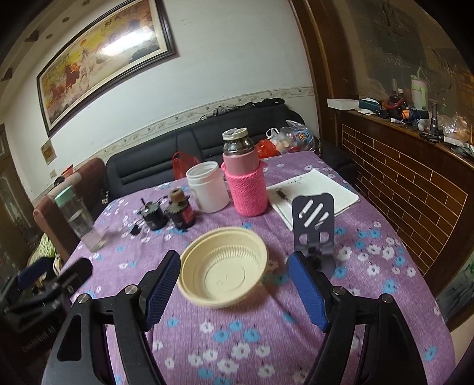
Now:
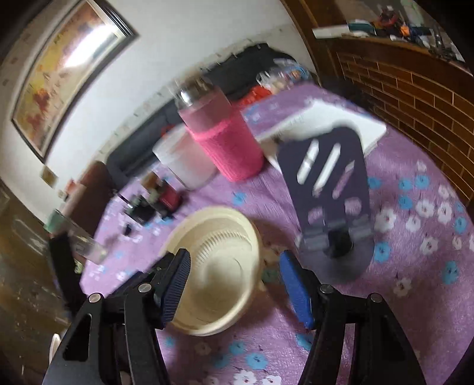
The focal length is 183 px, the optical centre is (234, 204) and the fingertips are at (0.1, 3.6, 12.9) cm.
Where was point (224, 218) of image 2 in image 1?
[240, 235]
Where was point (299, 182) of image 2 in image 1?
[299, 218]
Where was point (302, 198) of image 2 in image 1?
[298, 227]
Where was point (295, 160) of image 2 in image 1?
[299, 206]
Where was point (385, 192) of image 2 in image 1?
[347, 237]
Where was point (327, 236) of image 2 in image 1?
[307, 251]
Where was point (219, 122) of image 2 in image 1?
[250, 170]
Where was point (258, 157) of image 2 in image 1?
[264, 202]
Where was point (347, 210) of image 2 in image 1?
[320, 238]
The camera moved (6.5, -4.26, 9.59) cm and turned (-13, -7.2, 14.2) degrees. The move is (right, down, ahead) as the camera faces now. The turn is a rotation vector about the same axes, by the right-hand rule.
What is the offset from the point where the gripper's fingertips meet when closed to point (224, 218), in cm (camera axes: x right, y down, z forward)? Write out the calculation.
Match in image 1: (240, 235)
Lens distortion: small
Without the rotation = (240, 235) rotated by (13, 7.2, -14.2) degrees = (265, 188)
Parallax in x = 265 - 224 = 41 px
Pixels from centre = 265 - 234 = 31 px
Depth = (focal length * move right - pixels from centre * move ahead) / parallax = (183 * 6.5 - 31 * 9.59) / 41 = (1189.5 - 297.29) / 41 = 892.21 / 41 = 21.8 cm
Right of the camera = (x - centre x) * depth / focal length = (224 - 234) * 21.8 / 183 = -1.2 cm
Down from the camera = (y - centre y) * depth / focal length = (218 - 204) * 21.8 / 183 = 1.7 cm
Offset = (right, down, depth) - fingertips = (-1.2, 1.7, 21.8) - (0.1, 3.6, 12.9) = (-1.3, -1.9, 8.9) cm
Between the fingers? no
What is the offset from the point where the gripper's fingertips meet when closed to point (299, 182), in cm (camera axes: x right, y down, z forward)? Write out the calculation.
Match in image 1: (299, 218)
Lens distortion: small
Without the rotation = (299, 218) rotated by (13, 7.2, -14.2) degrees = (324, 155)
Parallax in y = 155 - 182 = -27 px
Pixels from centre = 155 - 204 = -49 px
Depth = (focal length * move down - pixels from centre * move ahead) / parallax = (183 * (-4.26) - (-49) * 9.59) / (-27) = (-779.58 - (-469.91)) / (-27) = -309.67 / (-27) = 11.5 cm
Right of the camera ≈ 4.3 cm
Down from the camera ≈ -1.4 cm
Offset = (right, down, depth) - fingertips = (4.3, -1.4, 11.5) - (0.1, 3.6, 12.9) = (4.2, -5.0, -1.4) cm
Between the fingers? no
